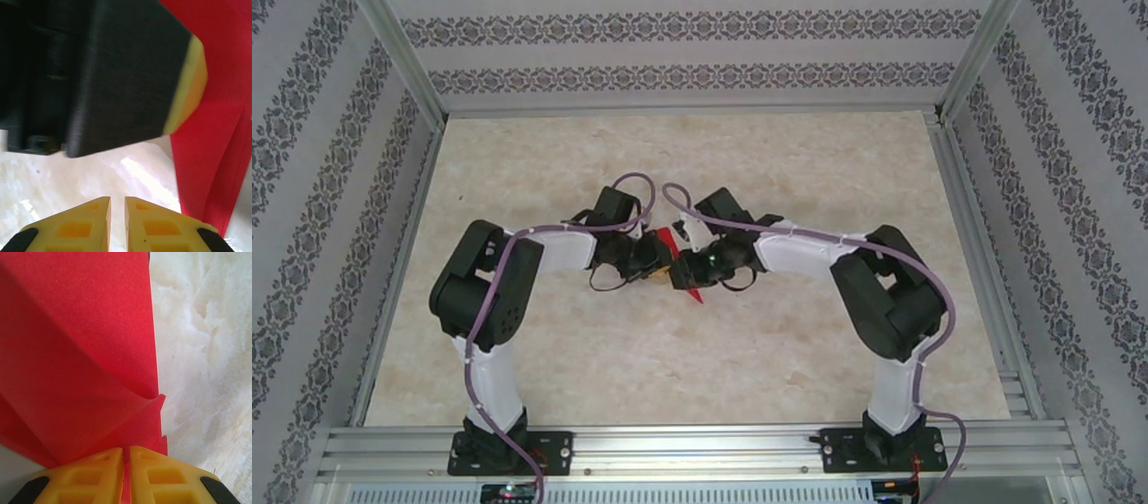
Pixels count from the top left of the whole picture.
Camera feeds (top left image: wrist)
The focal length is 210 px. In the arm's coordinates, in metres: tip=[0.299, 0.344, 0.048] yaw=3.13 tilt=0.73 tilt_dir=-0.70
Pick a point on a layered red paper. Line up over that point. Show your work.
Layered red paper: at (211, 157)
Spot straight below the gripper: (153, 186)
Offset right in the image ≈ 0.033 m
Offset up in the image ≈ 0.020 m
Image right, in the arm's axes = (cos(yaw), sin(yaw)) = (cos(3.13), sin(3.13)) = (-1.000, 0.012)
Image up, in the arm's axes = (-sin(yaw), cos(yaw)) = (-0.012, -1.000)
Move = offset right × image right + offset up × image up = 0.033 × (-1.000, 0.012) + 0.020 × (-0.012, -1.000) = (-0.033, -0.020) m
Target = tip + move = (0.299, 0.344) + (-0.033, -0.020) = (0.266, 0.324) m
Length of the move = √((-0.033)² + (-0.020)²) = 0.039 m
Lined up to begin with (within 0.02 m)? 0.039 ≥ 0.02, so no
